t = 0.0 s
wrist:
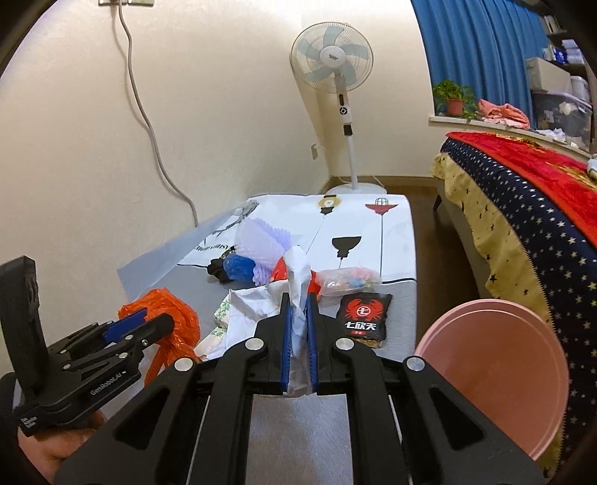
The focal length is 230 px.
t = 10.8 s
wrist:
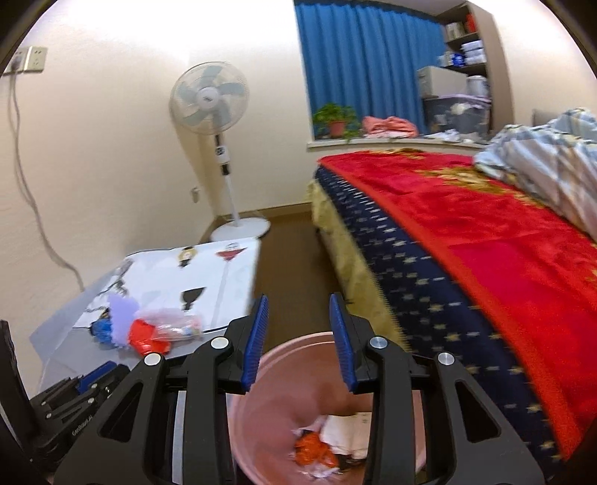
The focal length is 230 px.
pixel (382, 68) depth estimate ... 1662 millimetres.
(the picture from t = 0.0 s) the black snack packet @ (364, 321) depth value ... 261 millimetres.
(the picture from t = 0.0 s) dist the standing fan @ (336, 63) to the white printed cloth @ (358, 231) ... 1010 millimetres.
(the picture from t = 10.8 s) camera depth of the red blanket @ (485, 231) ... 238 millimetres.
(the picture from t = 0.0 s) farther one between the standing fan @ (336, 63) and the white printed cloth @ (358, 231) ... The standing fan.
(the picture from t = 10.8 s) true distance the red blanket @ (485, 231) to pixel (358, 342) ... 290 millimetres.
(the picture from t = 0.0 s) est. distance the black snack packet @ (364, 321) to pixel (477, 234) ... 484 millimetres.
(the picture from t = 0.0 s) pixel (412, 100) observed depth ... 1124 millimetres.
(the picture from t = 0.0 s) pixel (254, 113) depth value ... 720 millimetres.
